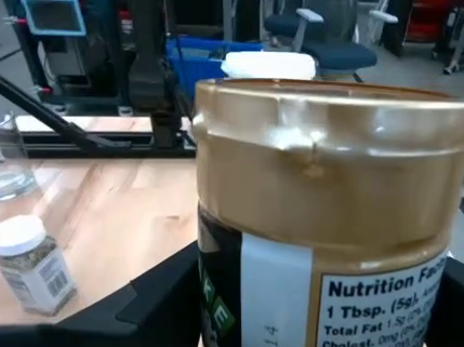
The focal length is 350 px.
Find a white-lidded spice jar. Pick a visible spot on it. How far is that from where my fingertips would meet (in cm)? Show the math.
Where the fingertips would meet: at (311, 257), depth: about 10.9 cm
White-lidded spice jar: at (29, 259), depth: about 34.2 cm
Ahead = object depth - fingertip depth = 34.2 - 10.9 = 23.3 cm
Right of the fingertips: about -25.5 cm
Down from the fingertips: about 4.3 cm
Total distance = sqrt(ahead^2 + right^2 + down^2) = sqrt(23.3^2 + (-25.5)^2 + 4.3^2) = 34.8 cm
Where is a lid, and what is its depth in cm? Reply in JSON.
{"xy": [17, 234], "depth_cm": 33.5}
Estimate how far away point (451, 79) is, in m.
3.806
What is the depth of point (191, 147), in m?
0.671
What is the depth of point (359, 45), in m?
2.719
